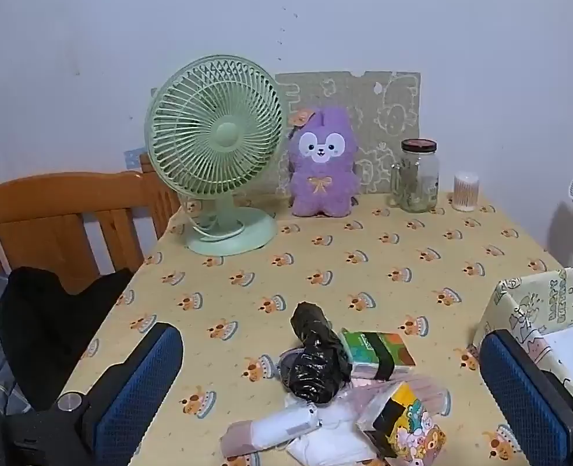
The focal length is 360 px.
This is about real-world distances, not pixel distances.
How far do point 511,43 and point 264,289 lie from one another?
0.761m

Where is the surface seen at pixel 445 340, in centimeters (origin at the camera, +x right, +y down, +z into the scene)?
(18.1, 12.7, 37.5)

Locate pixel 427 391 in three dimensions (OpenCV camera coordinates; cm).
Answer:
(12.4, 14.6, 28.6)

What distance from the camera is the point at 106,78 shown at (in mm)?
707

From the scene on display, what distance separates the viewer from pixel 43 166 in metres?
0.801

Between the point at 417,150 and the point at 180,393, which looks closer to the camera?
the point at 180,393

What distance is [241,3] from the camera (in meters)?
0.636

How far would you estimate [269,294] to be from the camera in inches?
19.63

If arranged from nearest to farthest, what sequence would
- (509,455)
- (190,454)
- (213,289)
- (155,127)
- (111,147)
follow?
(509,455)
(190,454)
(155,127)
(213,289)
(111,147)

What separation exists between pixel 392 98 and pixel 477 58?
0.754 feet

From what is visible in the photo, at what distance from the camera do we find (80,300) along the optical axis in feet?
2.875

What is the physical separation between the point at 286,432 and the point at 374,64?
27.35 inches

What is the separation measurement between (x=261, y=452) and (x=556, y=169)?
3.116 feet

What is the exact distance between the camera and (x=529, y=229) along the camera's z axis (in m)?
0.832

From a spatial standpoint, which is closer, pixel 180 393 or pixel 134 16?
pixel 180 393

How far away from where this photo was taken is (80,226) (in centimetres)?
85.3

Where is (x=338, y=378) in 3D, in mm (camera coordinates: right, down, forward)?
(41, 124, 286)

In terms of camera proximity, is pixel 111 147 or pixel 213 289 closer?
pixel 213 289

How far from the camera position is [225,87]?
472 mm

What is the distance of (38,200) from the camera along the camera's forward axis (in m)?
0.812

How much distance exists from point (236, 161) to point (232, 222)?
0.168m

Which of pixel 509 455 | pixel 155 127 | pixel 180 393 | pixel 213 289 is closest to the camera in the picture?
pixel 509 455

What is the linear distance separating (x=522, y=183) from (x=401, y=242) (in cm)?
47.1
